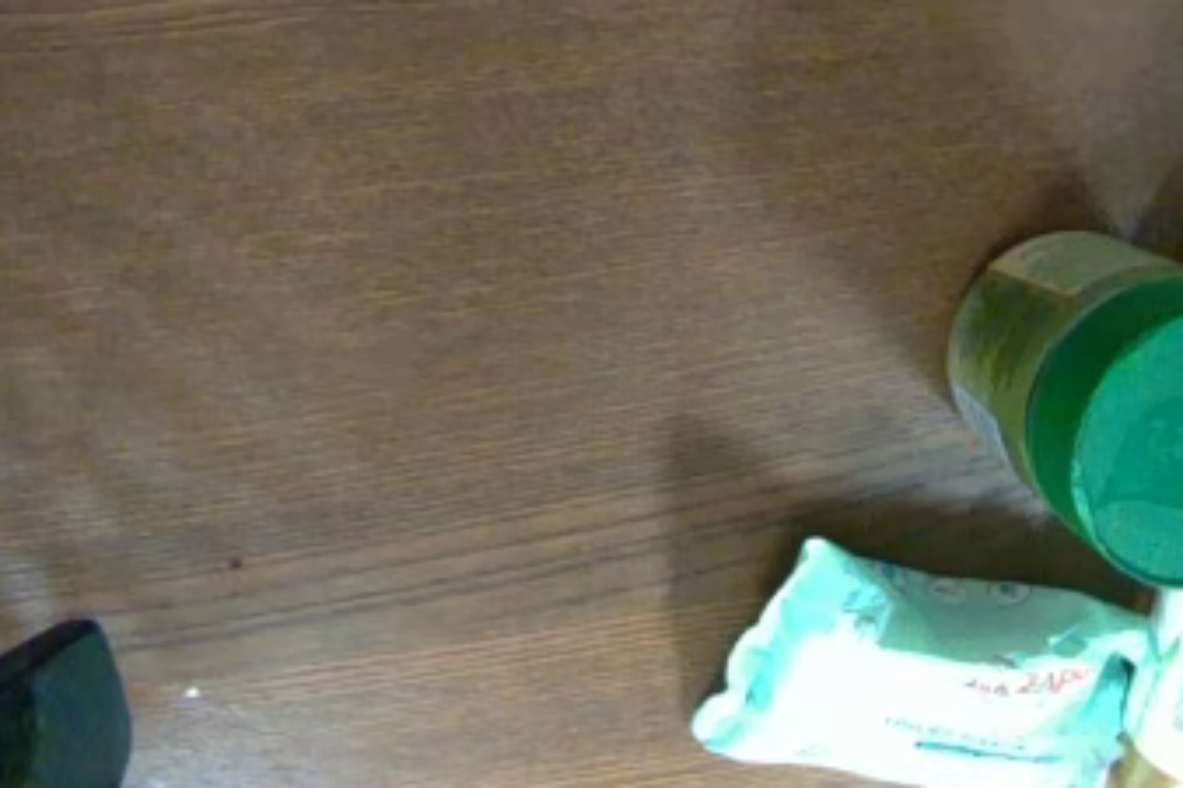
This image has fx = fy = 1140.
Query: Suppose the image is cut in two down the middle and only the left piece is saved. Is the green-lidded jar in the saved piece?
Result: no
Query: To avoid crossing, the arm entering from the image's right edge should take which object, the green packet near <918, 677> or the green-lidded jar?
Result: the green-lidded jar
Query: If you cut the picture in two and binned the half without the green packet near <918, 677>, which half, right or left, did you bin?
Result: left
